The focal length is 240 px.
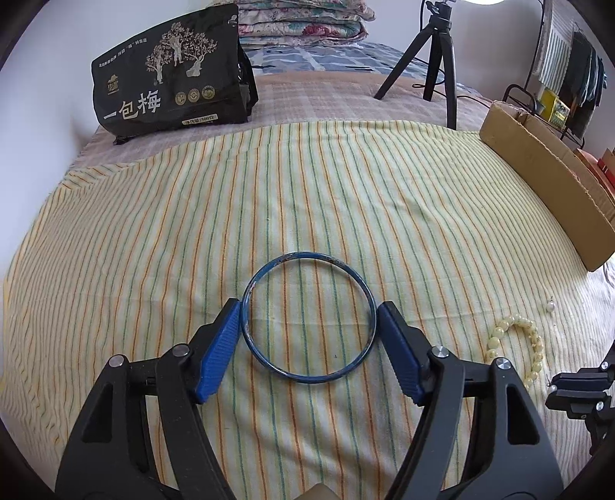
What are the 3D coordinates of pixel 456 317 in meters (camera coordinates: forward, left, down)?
(0.115, -0.087, 0.043)

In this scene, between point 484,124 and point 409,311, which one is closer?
point 409,311

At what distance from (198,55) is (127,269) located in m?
0.23

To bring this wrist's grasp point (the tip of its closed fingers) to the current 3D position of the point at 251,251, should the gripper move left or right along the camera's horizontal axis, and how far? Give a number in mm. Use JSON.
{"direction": "left", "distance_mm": 34}

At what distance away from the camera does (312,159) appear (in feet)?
0.63

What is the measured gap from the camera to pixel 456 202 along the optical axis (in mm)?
170

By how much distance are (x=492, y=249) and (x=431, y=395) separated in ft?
0.46

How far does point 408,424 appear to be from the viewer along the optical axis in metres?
0.08

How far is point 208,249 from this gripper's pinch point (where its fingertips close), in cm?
7.0

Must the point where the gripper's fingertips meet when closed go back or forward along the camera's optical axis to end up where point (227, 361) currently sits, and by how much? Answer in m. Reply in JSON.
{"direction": "back", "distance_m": 0.042}

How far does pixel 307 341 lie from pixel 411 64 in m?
1.02

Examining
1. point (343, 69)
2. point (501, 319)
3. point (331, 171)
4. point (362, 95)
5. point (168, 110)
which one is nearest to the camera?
point (501, 319)

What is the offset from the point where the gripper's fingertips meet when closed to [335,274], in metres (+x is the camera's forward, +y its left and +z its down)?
(0.001, -0.015, -0.017)

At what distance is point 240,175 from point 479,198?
0.699ft

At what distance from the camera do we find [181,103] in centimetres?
21.3

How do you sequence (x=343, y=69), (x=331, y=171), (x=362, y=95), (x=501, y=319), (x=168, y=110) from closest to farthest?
(x=501, y=319) < (x=331, y=171) < (x=168, y=110) < (x=362, y=95) < (x=343, y=69)

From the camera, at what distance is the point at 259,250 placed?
13.9 cm

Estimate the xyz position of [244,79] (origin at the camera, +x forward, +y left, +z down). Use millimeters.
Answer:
(228, 77, -195)

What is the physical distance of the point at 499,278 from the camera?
0.13 m

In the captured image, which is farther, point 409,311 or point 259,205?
point 259,205

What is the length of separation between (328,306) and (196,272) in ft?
0.26

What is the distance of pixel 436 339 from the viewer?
0.11 meters

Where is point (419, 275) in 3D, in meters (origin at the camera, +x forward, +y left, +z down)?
(0.131, -0.067, 0.020)

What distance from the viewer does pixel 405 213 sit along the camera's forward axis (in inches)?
6.36

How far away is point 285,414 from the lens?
8.8cm

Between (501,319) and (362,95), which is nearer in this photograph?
(501,319)
